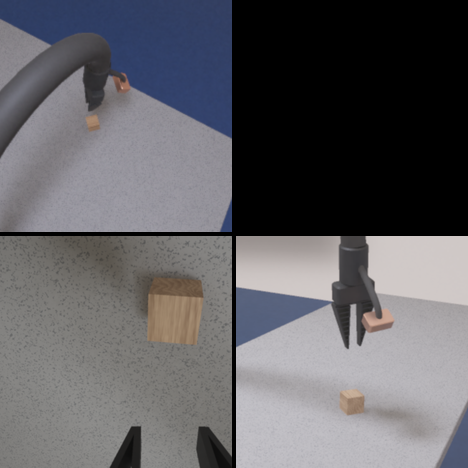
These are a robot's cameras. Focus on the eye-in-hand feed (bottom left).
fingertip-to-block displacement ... 1.2 cm right, 2.9 cm up, 11.0 cm forward
